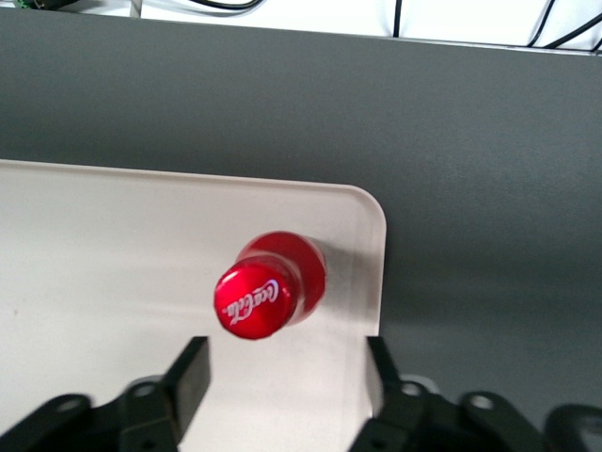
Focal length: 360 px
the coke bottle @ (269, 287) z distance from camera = 12 centimetres.
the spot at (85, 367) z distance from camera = 30 centimetres.
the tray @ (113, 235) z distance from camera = 31 centimetres.
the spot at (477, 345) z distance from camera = 30 centimetres.
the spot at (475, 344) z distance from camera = 30 centimetres.
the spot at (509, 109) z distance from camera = 31 centimetres.
